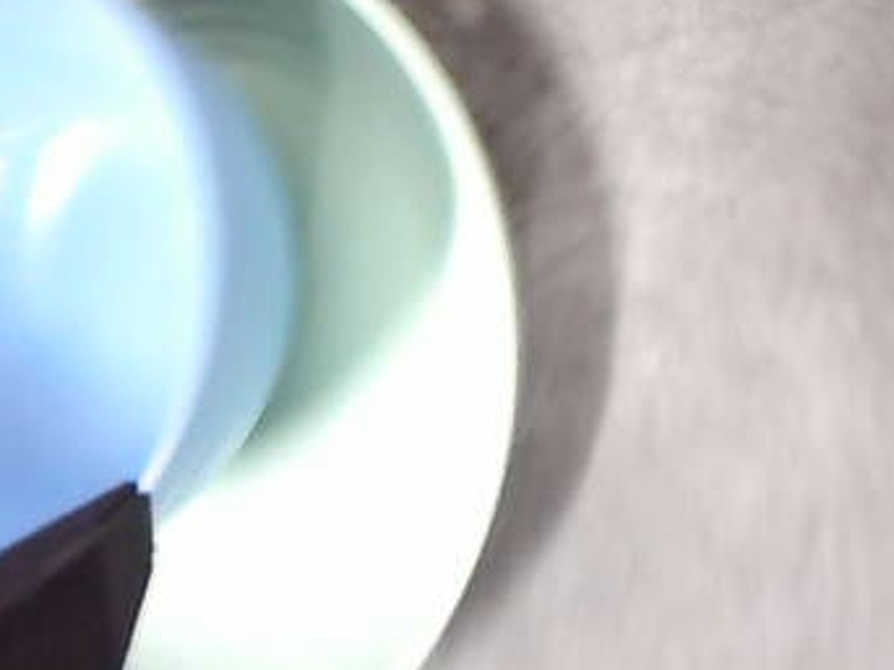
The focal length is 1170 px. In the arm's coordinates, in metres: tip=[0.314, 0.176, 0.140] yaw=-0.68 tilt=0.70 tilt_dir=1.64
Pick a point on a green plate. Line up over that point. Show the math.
Green plate: pixel (308, 585)
Where the gripper would land: (851, 461)
Error right in the image ≈ -0.118 m
Error up in the image ≈ -0.032 m
Image right, in the arm's axes = (cos(yaw), sin(yaw)) = (cos(-0.68), sin(-0.68)) = (0.778, -0.629)
Image up, in the arm's axes = (-sin(yaw), cos(yaw)) = (0.629, 0.778)
Move = error right × image right + error up × image up = -0.118 × (0.778, -0.629) + (-0.032) × (0.629, 0.778) = (-0.112, 0.049) m
New position = tip + move = (0.314, 0.176) + (-0.112, 0.049) = (0.202, 0.225) m
Distance to move = √((-0.112)² + 0.049²) = 0.122 m
Lined up already (within 0.02 m)? 0.122 ≥ 0.02, so no
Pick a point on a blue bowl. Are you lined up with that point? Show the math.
Blue bowl: pixel (24, 238)
Where the gripper would land: (851, 461)
Error right in the image ≈ -0.195 m
Error up in the image ≈ 0.046 m
Image right, in the arm's axes = (cos(yaw), sin(yaw)) = (cos(-0.68), sin(-0.68)) = (0.778, -0.629)
Image up, in the arm's axes = (-sin(yaw), cos(yaw)) = (0.629, 0.778)
Move = error right × image right + error up × image up = -0.195 × (0.778, -0.629) + 0.046 × (0.629, 0.778) = (-0.123, 0.158) m
New position = tip + move = (0.314, 0.176) + (-0.123, 0.158) = (0.191, 0.334) m
Distance to move = √((-0.123)² + 0.158²) = 0.200 m
Lined up (within 0.02 m)? 0.200 ≥ 0.02, so no
